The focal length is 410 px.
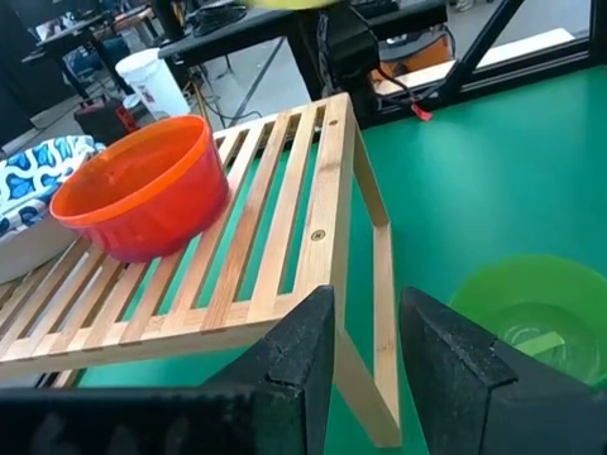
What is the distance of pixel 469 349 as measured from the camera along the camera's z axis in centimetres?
6.8

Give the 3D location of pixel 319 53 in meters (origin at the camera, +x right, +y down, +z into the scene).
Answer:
(0.024, -0.250, 0.591)

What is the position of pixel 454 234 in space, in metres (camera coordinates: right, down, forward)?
(0.161, 0.007, 0.426)

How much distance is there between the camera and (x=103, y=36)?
4.820 m

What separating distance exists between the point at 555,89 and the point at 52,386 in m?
0.750

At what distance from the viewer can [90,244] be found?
1.098 feet

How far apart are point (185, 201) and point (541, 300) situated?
0.932 ft

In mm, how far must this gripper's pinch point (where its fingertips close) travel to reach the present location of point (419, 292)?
15

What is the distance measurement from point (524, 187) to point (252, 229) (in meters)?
0.333

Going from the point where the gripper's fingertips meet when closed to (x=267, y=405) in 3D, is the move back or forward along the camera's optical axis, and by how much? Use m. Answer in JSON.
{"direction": "back", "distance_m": 0.069}

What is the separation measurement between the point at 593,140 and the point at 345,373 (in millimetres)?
428

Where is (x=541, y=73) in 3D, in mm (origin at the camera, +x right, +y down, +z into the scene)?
(356, -229, 587)

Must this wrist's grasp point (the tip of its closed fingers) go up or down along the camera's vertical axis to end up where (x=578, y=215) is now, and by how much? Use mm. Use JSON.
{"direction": "up", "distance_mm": 32}

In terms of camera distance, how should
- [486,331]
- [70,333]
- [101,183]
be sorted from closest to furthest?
[486,331] → [70,333] → [101,183]

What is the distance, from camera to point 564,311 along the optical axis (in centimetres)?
30.9

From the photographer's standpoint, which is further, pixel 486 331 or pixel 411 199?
pixel 411 199

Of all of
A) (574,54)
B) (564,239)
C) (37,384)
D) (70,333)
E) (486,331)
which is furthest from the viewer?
(574,54)

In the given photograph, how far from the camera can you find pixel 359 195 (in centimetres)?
53.9

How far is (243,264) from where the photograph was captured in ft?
0.787

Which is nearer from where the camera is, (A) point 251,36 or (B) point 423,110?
(B) point 423,110

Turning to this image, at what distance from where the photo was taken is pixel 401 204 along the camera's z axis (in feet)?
1.627

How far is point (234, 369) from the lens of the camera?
0.065m

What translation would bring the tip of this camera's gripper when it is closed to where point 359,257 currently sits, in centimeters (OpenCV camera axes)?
(4.6, 1.3, 34.4)

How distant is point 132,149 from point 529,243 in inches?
14.17

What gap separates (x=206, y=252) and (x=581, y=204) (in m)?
0.365

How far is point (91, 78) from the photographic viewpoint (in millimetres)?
5130
